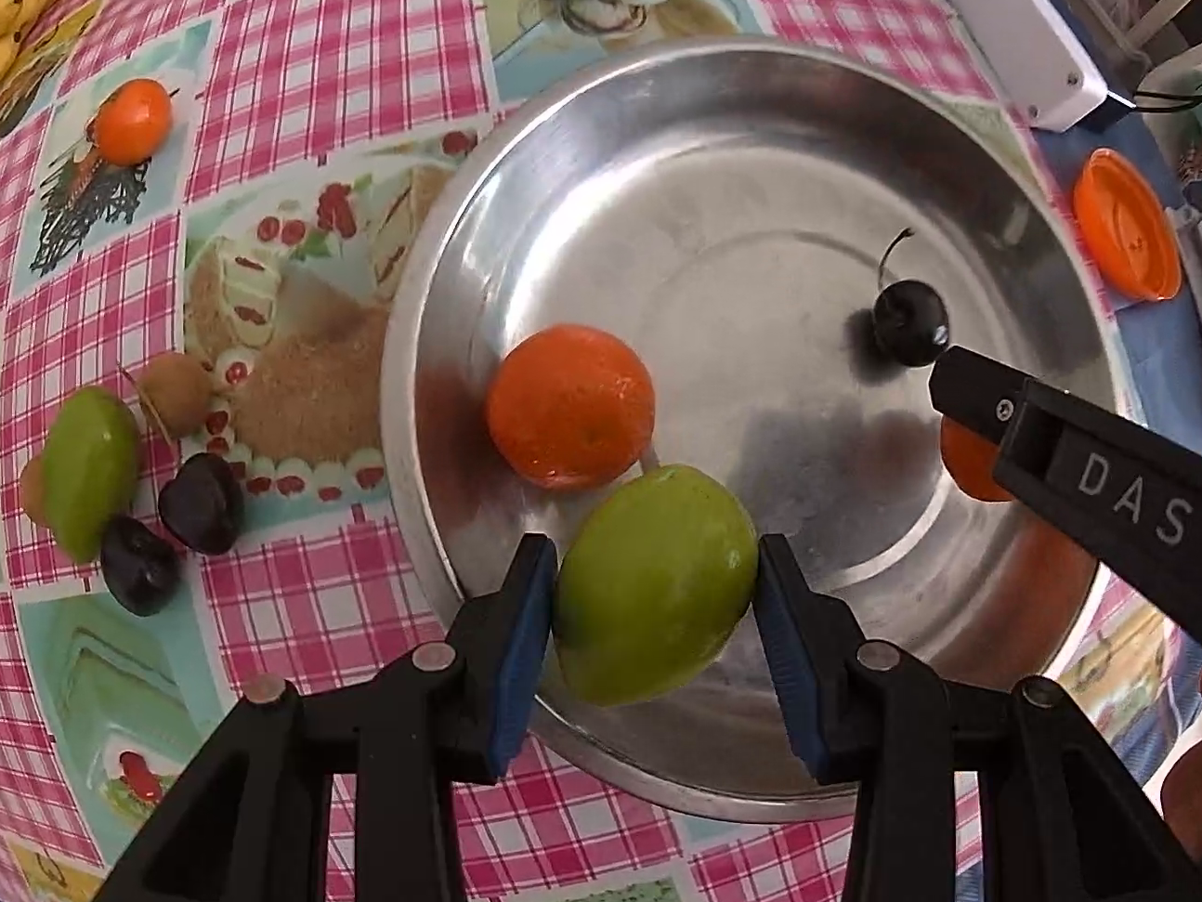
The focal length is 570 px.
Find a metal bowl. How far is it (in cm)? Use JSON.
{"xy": [710, 203], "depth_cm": 17.5}
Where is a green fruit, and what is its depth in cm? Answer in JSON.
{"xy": [653, 589], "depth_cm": 9.7}
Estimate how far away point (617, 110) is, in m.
0.15
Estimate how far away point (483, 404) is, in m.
0.14
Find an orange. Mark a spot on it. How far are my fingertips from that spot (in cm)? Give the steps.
Where the fingertips would meet: at (647, 552), depth ~ 13.1 cm
Orange: at (570, 400), depth ~ 12.4 cm
Ahead = object depth - fingertip depth = 12.4 - 13.1 = -0.7 cm
Right of the fingertips ~ -1.7 cm
Down from the fingertips ~ -3.5 cm
Straight-line distance = sqrt(ahead**2 + right**2 + down**2) = sqrt((-0.7)**2 + (-1.7)**2 + (-3.5)**2) = 4.0 cm
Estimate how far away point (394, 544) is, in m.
0.14
